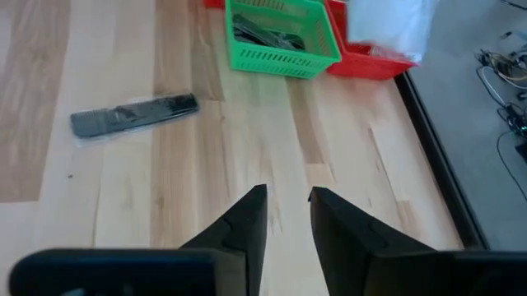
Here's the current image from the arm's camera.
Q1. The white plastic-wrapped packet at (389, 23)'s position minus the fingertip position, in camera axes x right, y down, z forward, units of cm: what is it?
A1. (18.2, -21.2, 29.9)

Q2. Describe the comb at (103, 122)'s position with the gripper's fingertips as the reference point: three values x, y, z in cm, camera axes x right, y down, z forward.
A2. (-17.2, -4.6, 15.9)

